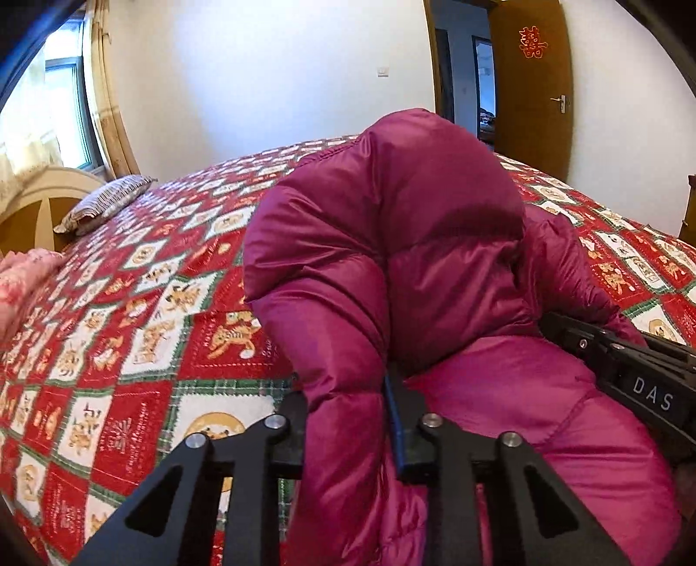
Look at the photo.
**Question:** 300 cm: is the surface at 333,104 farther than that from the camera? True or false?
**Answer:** False.

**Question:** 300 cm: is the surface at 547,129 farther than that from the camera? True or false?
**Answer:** False.

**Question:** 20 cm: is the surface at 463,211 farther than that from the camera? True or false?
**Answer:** False.

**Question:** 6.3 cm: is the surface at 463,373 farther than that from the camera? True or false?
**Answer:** True.

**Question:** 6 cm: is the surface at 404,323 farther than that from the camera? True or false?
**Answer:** True.

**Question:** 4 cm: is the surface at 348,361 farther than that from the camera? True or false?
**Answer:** True.

